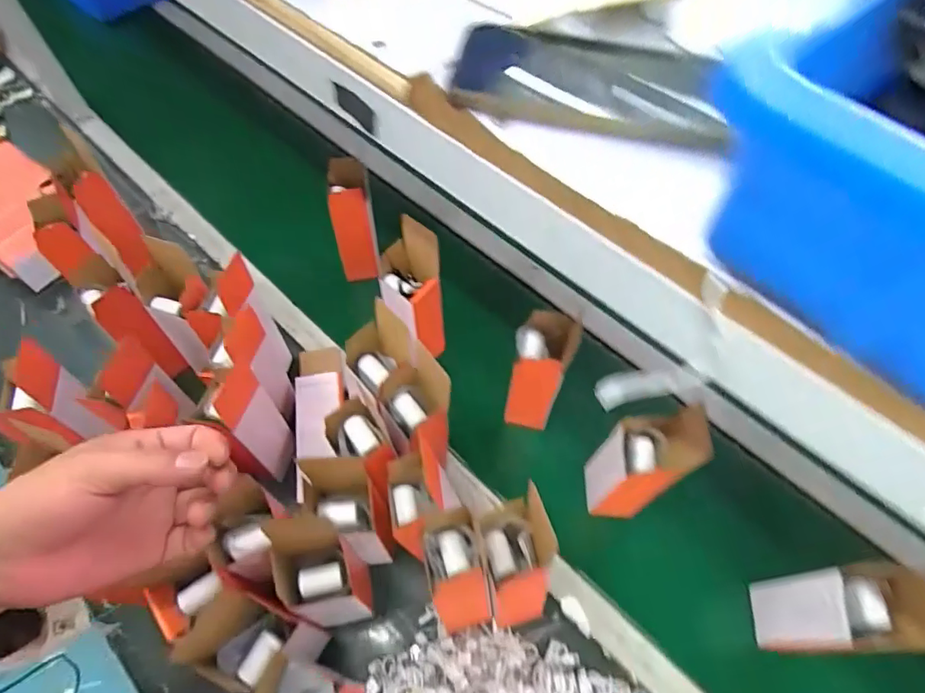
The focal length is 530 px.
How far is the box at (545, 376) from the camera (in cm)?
70.0
